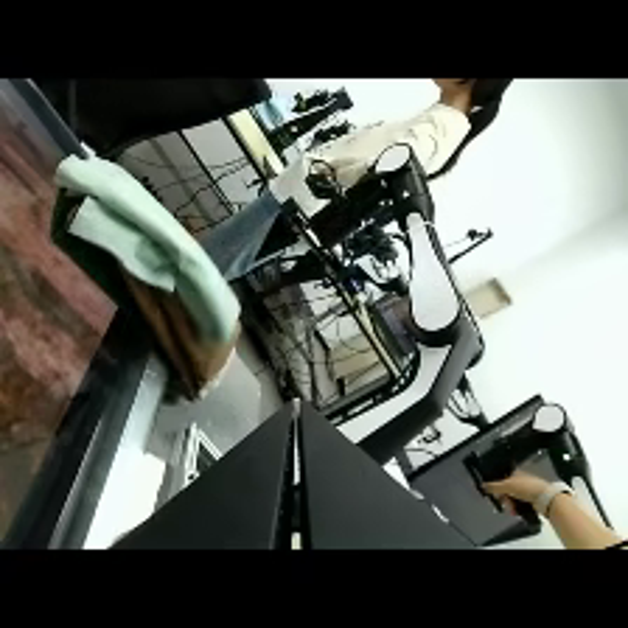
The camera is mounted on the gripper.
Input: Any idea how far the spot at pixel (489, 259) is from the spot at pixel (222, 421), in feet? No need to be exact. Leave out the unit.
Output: 16
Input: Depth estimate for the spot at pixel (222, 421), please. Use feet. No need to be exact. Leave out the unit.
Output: 3
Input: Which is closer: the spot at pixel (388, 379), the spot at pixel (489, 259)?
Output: spot at pixel (388, 379)
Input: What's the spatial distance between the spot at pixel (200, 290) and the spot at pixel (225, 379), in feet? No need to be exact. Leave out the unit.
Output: 1
